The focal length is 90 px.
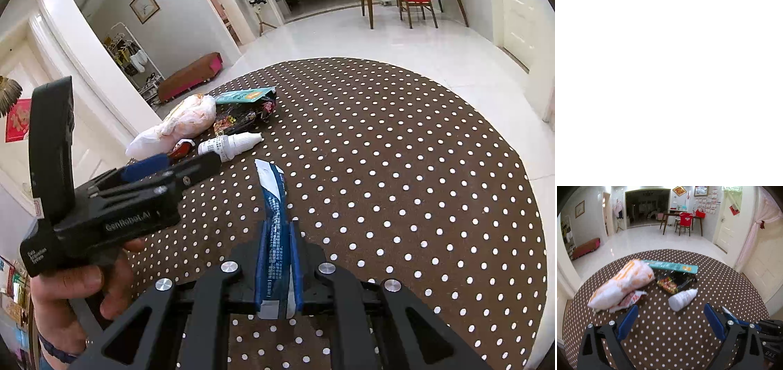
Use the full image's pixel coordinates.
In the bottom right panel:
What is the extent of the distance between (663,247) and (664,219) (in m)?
3.204

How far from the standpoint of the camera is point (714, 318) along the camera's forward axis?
76 millimetres

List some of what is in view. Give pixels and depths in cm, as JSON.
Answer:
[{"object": "black snack packet", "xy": [675, 280], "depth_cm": 17.2}, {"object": "white-and-orange plastic bag", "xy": [623, 283], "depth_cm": 12.4}, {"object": "teal pack", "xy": [673, 266], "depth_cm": 18.1}, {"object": "red-and-white wrapper", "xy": [630, 299], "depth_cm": 13.2}, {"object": "brown polka-dot cloth", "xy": [669, 341], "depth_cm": 10.4}, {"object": "red-covered chair", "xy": [684, 221], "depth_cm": 225.9}]

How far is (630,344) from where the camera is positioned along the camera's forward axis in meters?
0.096

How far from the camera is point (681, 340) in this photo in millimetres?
105

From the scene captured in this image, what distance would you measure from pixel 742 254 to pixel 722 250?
1.122 meters

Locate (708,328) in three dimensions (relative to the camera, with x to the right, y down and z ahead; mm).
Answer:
(61, 77, 117)

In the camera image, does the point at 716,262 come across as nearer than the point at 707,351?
No

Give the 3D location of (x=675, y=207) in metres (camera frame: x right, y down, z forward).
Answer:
(0.233, -3.638, 3.234)

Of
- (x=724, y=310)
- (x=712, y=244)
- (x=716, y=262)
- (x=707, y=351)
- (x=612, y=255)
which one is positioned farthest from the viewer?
(x=712, y=244)

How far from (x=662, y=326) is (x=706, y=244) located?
9.029 ft

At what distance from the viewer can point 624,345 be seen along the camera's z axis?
0.093m

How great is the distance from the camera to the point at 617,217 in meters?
2.665

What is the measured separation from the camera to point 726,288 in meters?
0.176

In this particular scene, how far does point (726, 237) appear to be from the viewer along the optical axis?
6.427 feet

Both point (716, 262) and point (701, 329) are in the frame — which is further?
point (716, 262)

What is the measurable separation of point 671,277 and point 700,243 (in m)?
2.583

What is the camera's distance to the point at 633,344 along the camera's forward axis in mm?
96
